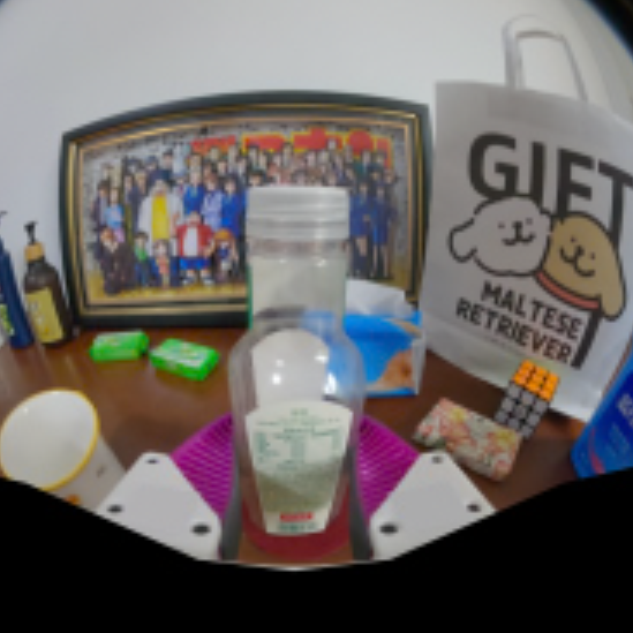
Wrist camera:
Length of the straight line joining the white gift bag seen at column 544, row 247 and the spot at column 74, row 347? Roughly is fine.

63 centimetres

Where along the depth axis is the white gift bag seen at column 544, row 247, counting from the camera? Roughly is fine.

24 centimetres

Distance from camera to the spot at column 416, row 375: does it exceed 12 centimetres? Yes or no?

yes

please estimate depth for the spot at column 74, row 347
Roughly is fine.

35 centimetres

